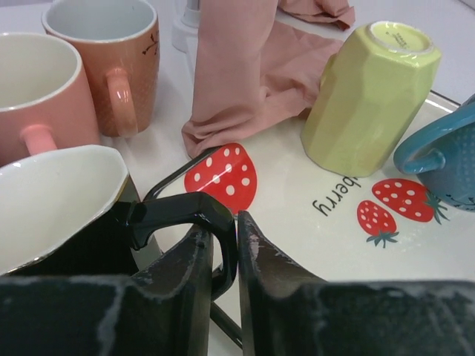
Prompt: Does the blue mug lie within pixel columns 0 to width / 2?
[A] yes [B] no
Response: [B] no

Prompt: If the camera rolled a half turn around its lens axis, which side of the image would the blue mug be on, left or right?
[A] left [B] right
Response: [A] left

